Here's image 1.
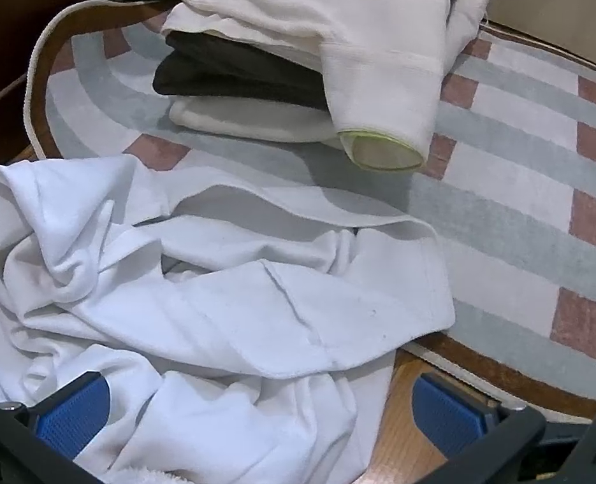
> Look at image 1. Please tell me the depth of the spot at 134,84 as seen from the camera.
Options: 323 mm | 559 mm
559 mm
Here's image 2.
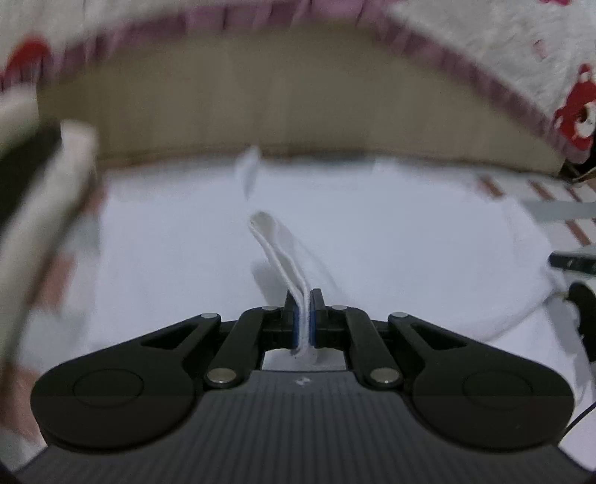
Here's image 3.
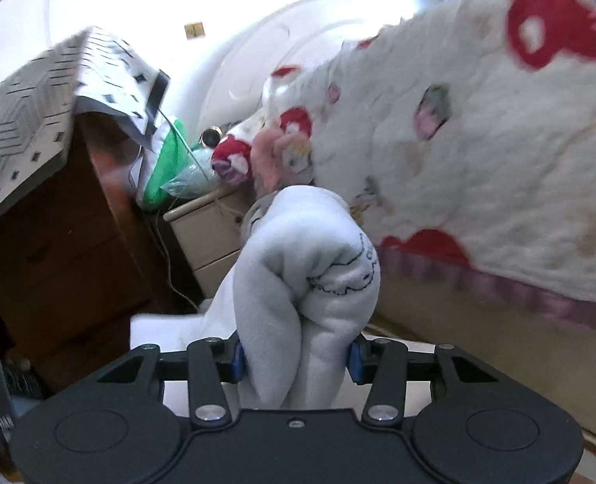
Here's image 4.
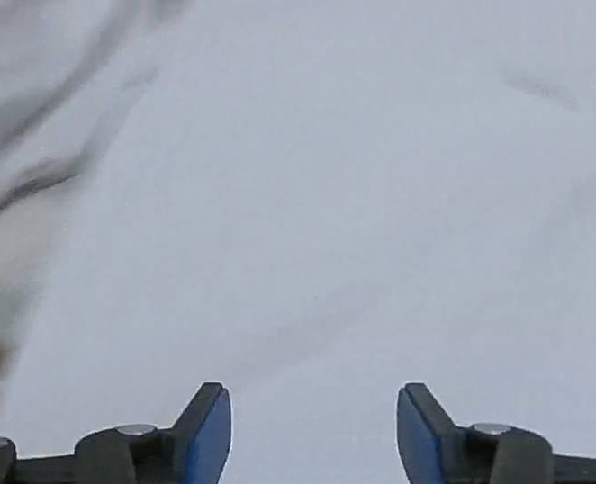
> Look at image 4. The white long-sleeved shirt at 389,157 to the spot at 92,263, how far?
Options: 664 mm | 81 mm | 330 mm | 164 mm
164 mm
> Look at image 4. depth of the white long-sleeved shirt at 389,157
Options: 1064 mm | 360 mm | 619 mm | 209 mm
360 mm
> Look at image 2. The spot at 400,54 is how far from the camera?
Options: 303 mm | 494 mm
303 mm
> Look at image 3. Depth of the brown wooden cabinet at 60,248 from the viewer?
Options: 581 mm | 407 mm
407 mm
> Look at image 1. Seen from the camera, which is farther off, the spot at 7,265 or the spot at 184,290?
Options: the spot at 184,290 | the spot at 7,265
the spot at 184,290
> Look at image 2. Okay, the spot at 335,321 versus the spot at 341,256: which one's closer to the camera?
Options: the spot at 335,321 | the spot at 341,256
the spot at 335,321
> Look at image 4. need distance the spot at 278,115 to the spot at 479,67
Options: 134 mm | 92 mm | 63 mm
134 mm
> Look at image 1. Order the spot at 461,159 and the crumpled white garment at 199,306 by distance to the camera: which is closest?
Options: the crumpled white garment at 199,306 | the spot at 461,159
the crumpled white garment at 199,306
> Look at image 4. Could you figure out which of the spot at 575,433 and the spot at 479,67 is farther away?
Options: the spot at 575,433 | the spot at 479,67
the spot at 479,67
